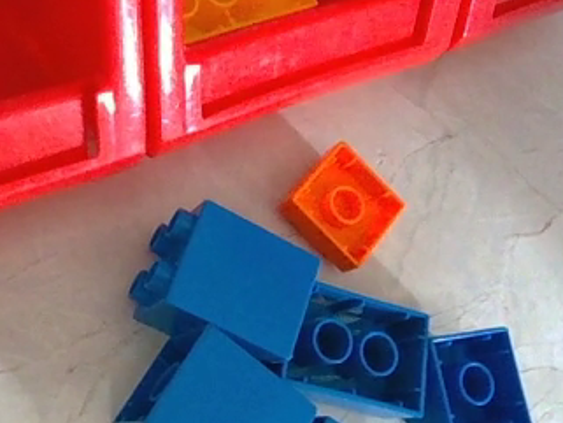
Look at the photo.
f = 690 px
the depth at the spot at [374, 197]? In centimeters, please.
about 24.5 centimeters
The spot at [541, 308] or the spot at [262, 14]: which one is farther away from the camera?
the spot at [541, 308]
For this image, is the spot at [318, 157] less than 10 centimeters away from the camera? Answer yes or no.
no
For this image, determine the depth of the spot at [321, 109]. In centimeters, please.
about 25.8 centimeters
